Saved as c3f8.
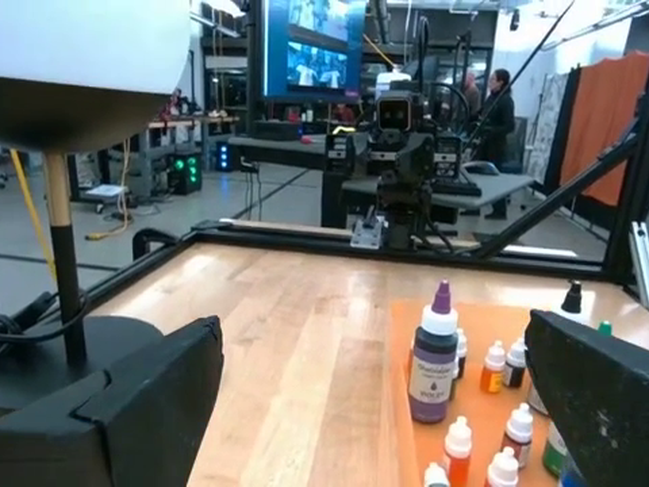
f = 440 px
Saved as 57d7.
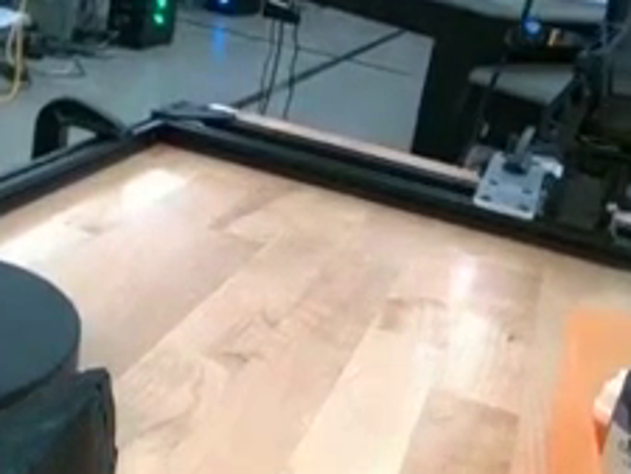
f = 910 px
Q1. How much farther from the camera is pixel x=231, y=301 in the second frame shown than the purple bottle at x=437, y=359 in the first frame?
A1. 7.7 inches

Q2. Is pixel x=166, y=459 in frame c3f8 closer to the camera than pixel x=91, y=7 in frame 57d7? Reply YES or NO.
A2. YES

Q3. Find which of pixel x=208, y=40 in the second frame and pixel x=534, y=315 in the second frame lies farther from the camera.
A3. pixel x=208, y=40 in the second frame

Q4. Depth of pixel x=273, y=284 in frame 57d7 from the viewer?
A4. around 22.7 inches

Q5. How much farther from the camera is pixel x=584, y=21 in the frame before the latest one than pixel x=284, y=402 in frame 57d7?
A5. 136.7 inches

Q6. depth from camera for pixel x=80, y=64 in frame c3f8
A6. around 10.6 inches

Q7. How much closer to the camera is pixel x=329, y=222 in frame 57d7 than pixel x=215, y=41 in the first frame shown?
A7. 140.5 inches

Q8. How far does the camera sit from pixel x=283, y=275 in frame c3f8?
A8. around 26.4 inches

